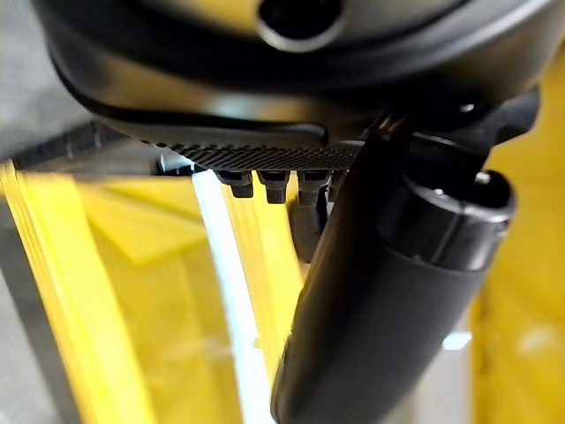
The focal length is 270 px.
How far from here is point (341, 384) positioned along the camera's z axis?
0.282 feet

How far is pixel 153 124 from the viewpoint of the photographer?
0.061 meters

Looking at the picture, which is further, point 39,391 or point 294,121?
point 39,391

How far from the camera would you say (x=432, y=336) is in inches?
2.94

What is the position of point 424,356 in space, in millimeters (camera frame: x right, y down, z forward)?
(37, 38, 78)

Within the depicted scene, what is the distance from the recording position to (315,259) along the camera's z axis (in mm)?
85

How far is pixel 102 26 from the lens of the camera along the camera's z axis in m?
0.044

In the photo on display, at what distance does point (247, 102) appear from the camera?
0.184 ft

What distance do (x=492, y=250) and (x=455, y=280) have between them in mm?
11

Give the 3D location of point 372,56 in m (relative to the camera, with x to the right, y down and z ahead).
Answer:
(0.014, -0.030, 0.049)

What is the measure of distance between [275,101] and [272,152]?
0.085ft

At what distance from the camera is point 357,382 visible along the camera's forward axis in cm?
8.5

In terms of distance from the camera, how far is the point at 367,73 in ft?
0.166

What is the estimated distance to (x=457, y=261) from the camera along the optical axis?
0.209ft

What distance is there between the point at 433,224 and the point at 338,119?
0.104 feet

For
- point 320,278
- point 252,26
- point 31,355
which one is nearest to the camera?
point 252,26

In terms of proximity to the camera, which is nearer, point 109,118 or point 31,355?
point 109,118

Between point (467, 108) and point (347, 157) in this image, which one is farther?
point (347, 157)

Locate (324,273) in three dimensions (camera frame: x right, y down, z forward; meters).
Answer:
(0.009, 0.015, 0.080)

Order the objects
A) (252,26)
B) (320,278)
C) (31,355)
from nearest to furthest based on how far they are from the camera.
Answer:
(252,26) < (320,278) < (31,355)

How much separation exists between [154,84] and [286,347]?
92mm

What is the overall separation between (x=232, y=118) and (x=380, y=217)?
0.041 meters

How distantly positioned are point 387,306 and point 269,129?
2.15 inches
